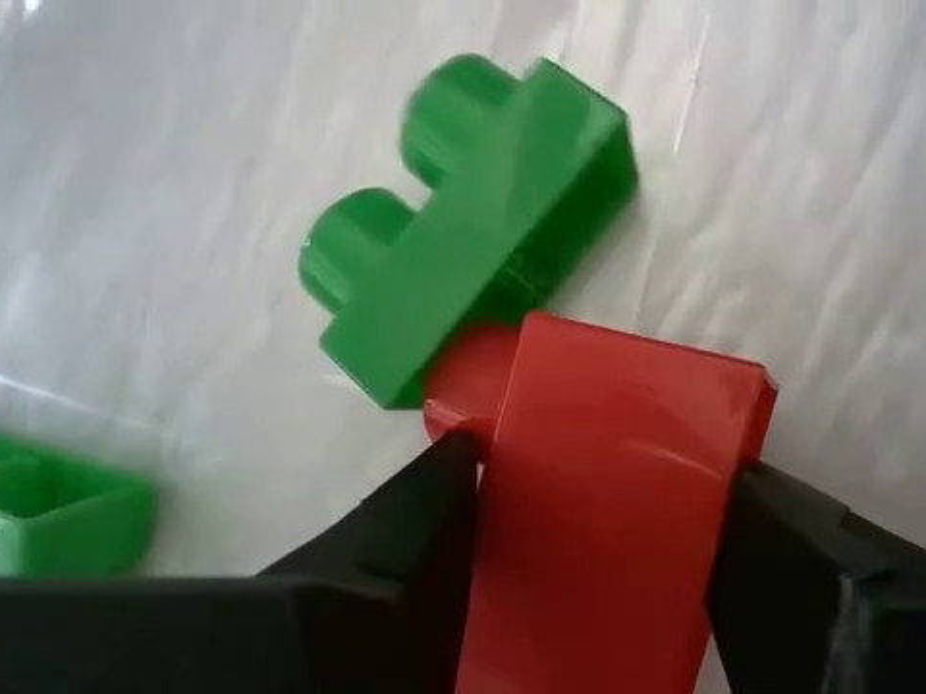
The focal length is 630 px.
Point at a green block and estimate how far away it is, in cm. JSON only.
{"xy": [514, 143], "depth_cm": 10.6}
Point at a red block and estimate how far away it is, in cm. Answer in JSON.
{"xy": [626, 415], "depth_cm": 8.6}
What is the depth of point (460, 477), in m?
0.085
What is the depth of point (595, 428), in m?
0.087
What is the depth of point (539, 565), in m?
0.089
